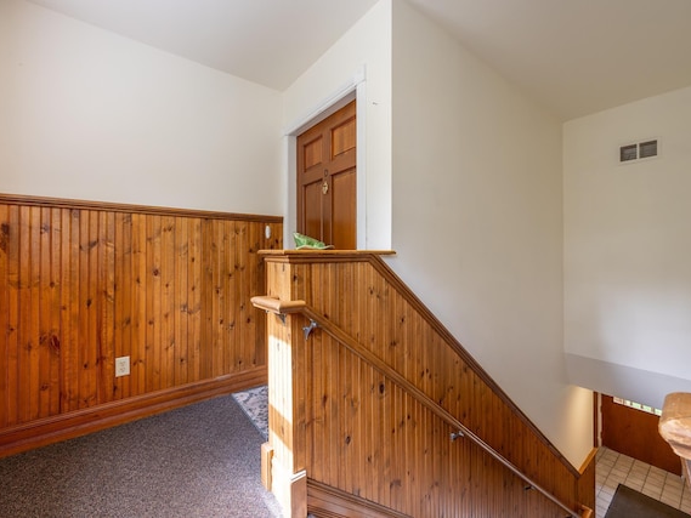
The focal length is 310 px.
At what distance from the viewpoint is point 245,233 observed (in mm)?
2435

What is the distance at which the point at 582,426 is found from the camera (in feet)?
11.7

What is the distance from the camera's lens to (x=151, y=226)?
203cm

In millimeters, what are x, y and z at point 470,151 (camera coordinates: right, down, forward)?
(862, -745, 2145)

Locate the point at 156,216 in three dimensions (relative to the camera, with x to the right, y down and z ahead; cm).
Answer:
(-125, -28, 205)

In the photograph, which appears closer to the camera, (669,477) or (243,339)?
(243,339)

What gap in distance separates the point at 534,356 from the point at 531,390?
0.30 metres

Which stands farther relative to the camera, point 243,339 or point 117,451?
point 243,339

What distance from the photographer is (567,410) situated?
3.26 metres

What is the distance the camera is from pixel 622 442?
15.6 ft

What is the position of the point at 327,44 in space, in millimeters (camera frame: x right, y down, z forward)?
(-120, -1414, 2049)

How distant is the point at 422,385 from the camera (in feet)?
5.79

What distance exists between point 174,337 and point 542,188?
3.33m

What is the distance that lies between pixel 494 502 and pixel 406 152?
2.53 meters

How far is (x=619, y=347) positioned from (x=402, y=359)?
2.64 metres

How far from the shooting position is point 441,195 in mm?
1929

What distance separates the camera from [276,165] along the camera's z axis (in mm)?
2642

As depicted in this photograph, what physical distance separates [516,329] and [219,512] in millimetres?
2369

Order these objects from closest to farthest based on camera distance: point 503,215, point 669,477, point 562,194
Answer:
point 503,215
point 562,194
point 669,477

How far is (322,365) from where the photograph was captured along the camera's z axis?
1358mm

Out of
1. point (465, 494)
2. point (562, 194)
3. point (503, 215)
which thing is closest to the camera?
point (465, 494)

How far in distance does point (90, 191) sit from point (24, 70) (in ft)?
2.21

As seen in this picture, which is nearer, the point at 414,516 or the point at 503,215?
the point at 414,516
